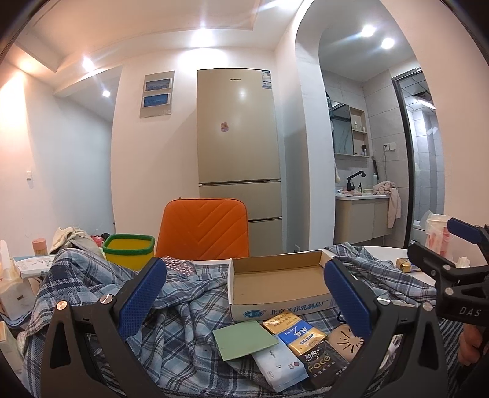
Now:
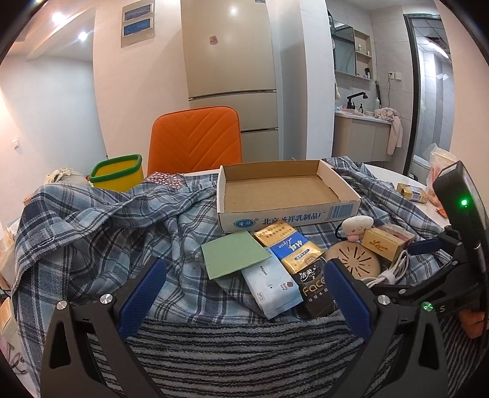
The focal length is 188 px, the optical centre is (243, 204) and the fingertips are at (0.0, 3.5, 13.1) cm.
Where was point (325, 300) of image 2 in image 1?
[328, 374]
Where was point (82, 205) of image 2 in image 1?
[105, 279]
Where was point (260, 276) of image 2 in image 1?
[269, 359]
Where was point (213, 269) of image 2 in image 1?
[225, 353]
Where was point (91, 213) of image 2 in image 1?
[114, 289]
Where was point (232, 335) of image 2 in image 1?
out of view
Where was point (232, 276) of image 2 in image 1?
[243, 359]
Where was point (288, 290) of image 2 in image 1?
[295, 369]
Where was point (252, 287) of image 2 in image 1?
[262, 367]
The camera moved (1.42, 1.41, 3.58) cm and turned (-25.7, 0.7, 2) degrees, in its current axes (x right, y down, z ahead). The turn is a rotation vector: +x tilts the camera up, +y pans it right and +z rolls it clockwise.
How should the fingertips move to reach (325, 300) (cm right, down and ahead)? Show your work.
Match in image 1: (328, 374)
Lens distortion: too large to triangulate
Depth ~ 15.4 cm
Right of the camera ~ 8.0 cm
Down from the camera ~ 9.4 cm
From the fingertips = (right, down, depth) - fingertips = (8.0, 9.4, 15.4) - (0.0, 3.5, 13.1) = (8.0, 5.9, 2.3) cm
Would closing now pinch that exact spot? no
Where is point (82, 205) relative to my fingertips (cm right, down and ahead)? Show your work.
Match in image 1: (105, 279)
Lens distortion: too large to triangulate
Depth ~ 15.4 cm
Right of the camera ~ -18.2 cm
Down from the camera ~ 0.1 cm
From the fingertips = (right, down, depth) - fingertips = (-18.2, 0.1, 15.4) - (0.0, 3.5, 13.1) = (-18.2, -3.4, 2.3) cm
Would closing now pinch that exact spot? no
